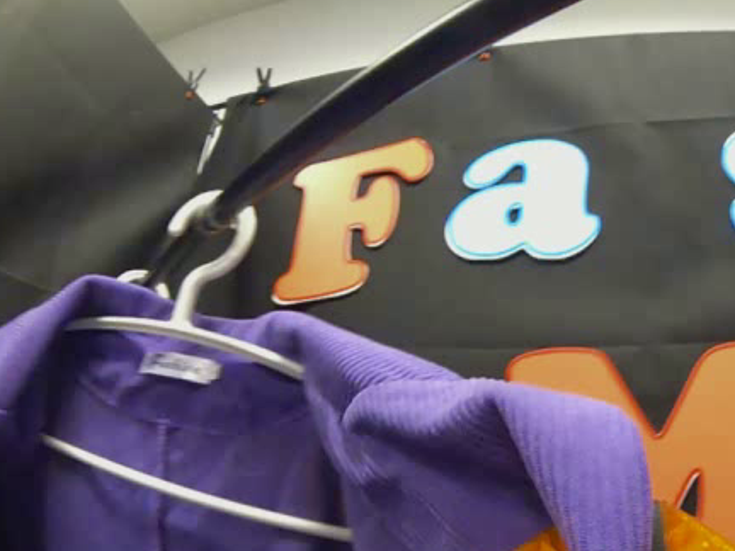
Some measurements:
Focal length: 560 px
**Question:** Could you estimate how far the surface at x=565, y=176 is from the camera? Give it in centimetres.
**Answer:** Approx. 80.1 centimetres

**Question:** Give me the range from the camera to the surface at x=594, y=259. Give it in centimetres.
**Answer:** Approx. 72.0 centimetres

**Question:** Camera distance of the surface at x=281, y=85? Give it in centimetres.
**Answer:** Approx. 128.4 centimetres

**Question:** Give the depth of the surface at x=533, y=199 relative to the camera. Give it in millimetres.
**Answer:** Approx. 813 millimetres

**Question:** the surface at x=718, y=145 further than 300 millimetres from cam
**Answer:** Yes

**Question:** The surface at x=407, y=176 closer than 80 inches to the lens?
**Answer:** Yes

